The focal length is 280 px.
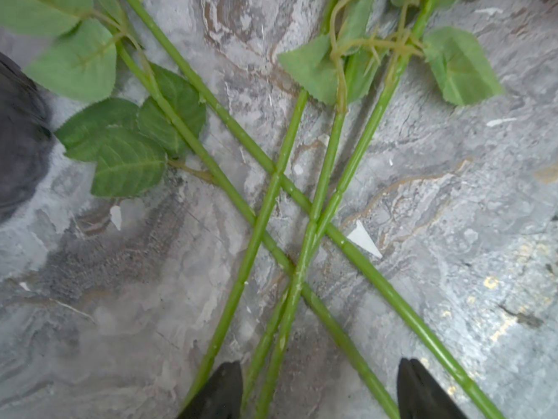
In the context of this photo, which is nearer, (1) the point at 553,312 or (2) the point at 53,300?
(1) the point at 553,312

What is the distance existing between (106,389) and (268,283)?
0.095 meters

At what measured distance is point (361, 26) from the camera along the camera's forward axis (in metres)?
0.119

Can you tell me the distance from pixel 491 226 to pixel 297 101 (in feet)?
0.358

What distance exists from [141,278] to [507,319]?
0.574 feet

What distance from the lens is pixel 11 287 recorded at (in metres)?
0.175

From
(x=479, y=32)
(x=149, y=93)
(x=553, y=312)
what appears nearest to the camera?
(x=553, y=312)

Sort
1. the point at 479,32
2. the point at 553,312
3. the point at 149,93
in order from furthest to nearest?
the point at 149,93
the point at 479,32
the point at 553,312

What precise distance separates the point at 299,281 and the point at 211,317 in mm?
49

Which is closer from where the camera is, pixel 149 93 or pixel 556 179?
pixel 556 179

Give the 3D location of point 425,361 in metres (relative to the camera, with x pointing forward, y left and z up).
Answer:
(0.116, -0.065, -0.063)

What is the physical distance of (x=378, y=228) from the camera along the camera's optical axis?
5.05 inches

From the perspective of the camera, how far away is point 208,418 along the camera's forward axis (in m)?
0.072

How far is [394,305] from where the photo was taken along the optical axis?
0.120m

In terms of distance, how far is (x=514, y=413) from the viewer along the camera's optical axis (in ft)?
0.345

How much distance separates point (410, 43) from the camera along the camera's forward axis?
0.118 meters

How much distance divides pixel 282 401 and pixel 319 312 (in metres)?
0.042

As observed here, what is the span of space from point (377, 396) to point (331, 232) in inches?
2.73

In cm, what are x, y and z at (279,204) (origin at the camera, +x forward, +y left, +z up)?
(14.2, -0.1, 0.2)

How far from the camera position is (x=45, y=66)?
0.529ft

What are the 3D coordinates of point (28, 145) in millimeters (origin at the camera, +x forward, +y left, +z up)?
(164, 125, 31)

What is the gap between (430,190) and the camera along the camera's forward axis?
0.124 meters

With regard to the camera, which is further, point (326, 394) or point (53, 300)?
point (53, 300)
